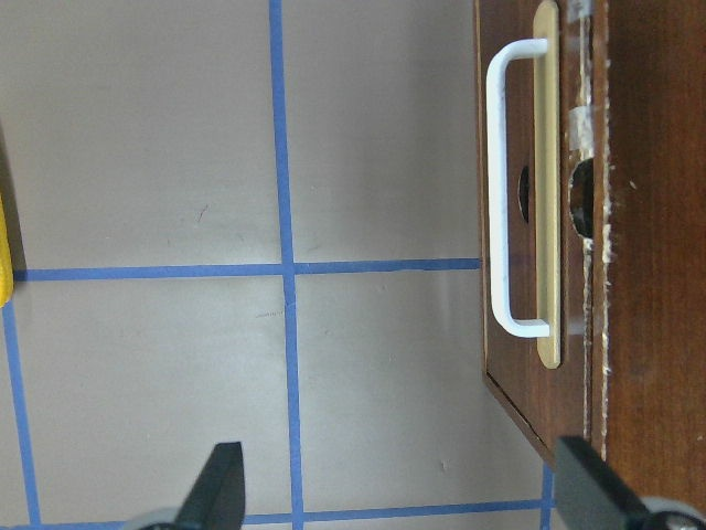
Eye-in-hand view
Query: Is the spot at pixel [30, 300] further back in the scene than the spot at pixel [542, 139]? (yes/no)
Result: yes
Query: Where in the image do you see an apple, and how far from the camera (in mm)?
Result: not in the image
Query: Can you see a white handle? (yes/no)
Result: yes
